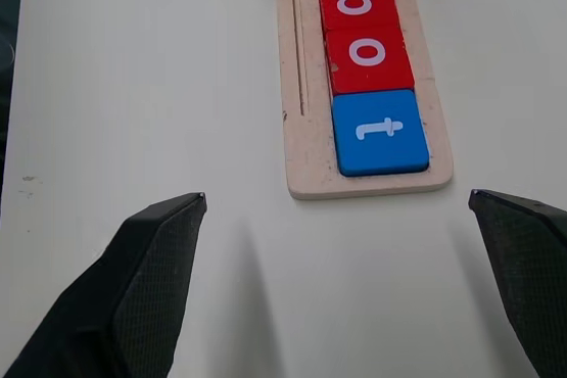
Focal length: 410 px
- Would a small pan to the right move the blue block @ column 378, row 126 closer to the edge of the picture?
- no
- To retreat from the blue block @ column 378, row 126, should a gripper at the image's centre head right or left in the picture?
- left
